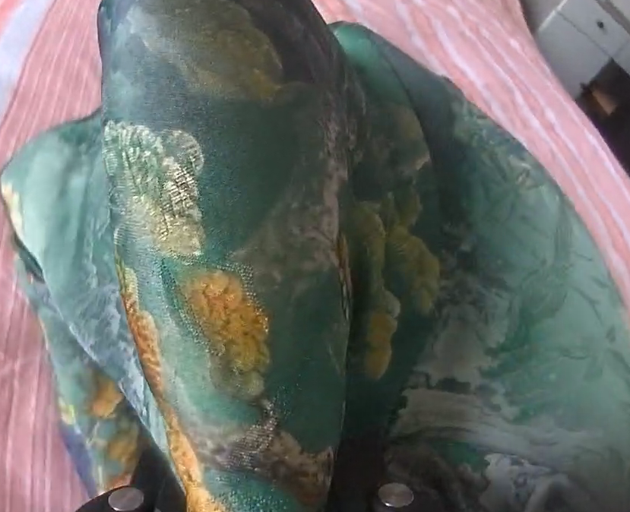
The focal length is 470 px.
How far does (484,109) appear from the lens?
52.3 cm

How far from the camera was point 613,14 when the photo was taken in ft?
4.845

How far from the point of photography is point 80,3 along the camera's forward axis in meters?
0.292

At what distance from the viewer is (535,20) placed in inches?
58.24

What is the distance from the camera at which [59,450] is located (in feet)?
0.443

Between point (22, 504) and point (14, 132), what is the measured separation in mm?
180

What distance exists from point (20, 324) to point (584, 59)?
6.798ft

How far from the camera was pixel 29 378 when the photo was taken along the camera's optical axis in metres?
0.144

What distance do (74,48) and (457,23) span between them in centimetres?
70.3

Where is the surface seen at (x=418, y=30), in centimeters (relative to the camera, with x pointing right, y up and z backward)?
(15.4, 32.0, -60.4)

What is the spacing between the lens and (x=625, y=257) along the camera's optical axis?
1.554ft

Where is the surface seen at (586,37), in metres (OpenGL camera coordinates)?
(1.107, 0.879, -1.501)

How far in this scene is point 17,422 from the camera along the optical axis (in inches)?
5.24

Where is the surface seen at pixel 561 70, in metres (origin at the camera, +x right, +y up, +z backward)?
(1.024, 0.765, -1.626)

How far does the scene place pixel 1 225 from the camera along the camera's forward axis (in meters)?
0.171
